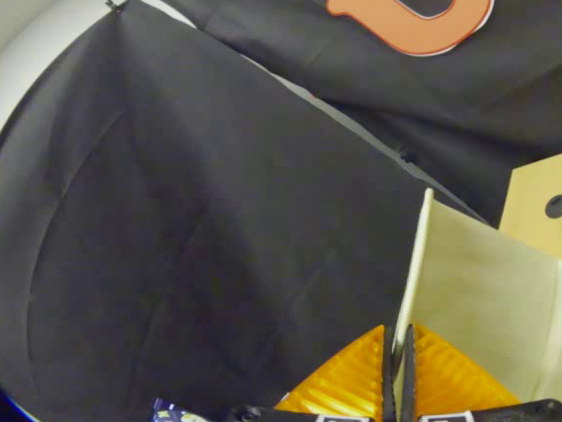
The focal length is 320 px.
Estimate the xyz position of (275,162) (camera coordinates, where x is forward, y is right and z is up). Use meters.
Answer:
(0.848, -0.019, 0.146)

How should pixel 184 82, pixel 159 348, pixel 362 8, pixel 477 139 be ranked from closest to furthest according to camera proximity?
1. pixel 362 8
2. pixel 477 139
3. pixel 159 348
4. pixel 184 82

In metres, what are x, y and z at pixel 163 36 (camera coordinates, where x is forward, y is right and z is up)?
(0.873, -0.471, 0.639)

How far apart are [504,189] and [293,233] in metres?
0.59

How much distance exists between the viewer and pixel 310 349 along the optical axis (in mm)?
820

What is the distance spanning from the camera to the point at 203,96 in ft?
2.84

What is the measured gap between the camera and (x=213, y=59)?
0.87 metres

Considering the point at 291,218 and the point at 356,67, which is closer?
the point at 356,67

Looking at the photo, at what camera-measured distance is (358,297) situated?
81.9cm

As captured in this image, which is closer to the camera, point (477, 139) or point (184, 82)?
point (477, 139)

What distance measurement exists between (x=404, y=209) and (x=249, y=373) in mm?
710

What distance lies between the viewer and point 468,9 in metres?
0.39

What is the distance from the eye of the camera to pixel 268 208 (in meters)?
0.84

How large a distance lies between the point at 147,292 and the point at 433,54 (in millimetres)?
955

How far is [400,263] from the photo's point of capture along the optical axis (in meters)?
0.81

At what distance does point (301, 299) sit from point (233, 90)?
2.268 feet

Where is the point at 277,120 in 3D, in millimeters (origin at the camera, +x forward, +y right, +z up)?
(853, -22, 283)

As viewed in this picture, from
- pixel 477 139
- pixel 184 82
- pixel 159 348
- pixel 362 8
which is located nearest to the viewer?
pixel 362 8

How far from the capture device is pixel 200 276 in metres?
0.83

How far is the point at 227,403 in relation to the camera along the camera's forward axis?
0.79 meters

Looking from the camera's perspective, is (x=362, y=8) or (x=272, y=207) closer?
(x=362, y=8)

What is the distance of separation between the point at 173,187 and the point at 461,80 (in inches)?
30.43

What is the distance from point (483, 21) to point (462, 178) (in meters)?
0.52
